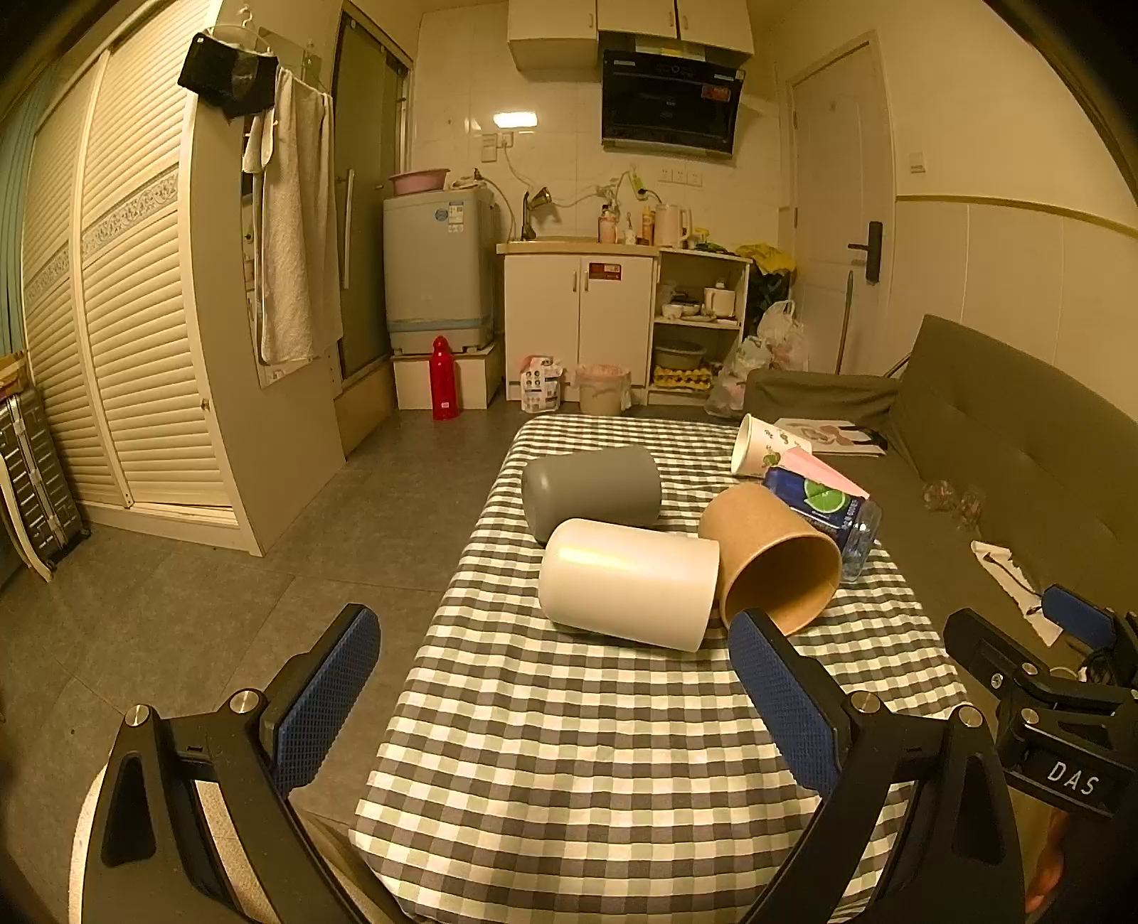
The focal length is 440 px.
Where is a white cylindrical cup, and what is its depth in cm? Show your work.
Location: (641, 585)
Edges: (542, 565), (714, 598)
Apparent size = sqrt((714 - 542)**2 + (598 - 565)**2) = 175 px
Real size ~ 9.9 cm
Depth = focal length * real size / apparent size = 440 * 9.9 / 175 = 24.9 cm
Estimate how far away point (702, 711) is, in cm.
21.5
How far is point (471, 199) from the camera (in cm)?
157.8
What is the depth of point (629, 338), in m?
1.973
